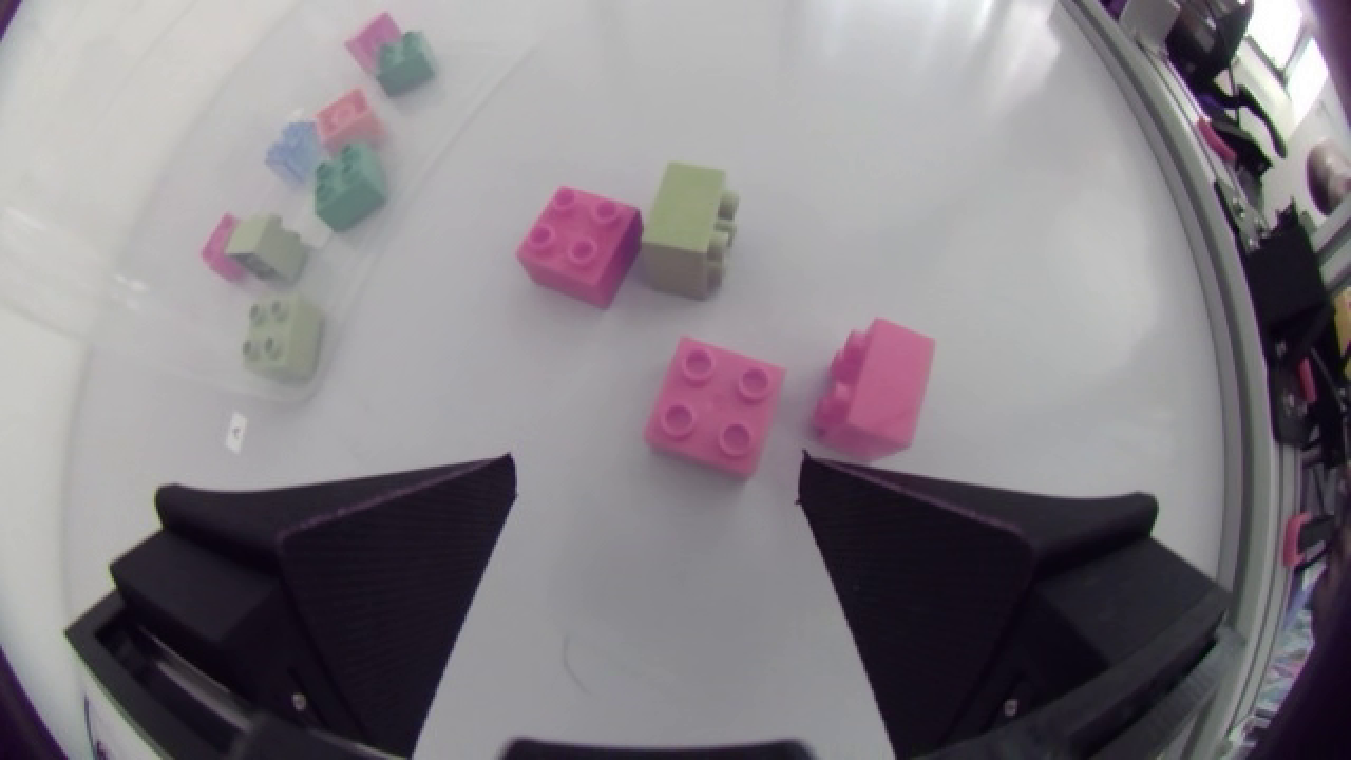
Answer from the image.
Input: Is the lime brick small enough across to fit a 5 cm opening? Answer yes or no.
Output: Yes
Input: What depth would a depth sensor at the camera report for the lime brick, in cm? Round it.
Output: 13
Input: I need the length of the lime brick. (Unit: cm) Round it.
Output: 4
